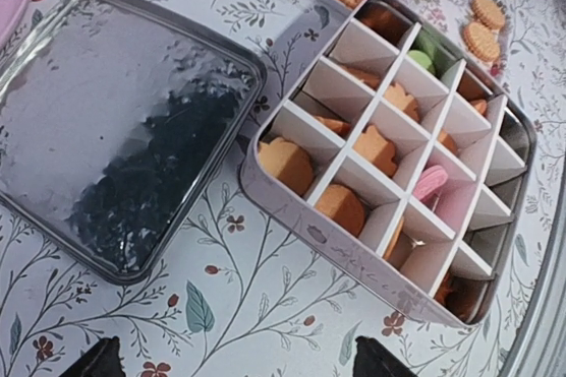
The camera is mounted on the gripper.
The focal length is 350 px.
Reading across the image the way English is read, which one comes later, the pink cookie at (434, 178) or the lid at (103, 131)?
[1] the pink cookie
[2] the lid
1
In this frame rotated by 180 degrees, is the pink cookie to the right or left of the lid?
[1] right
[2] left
2
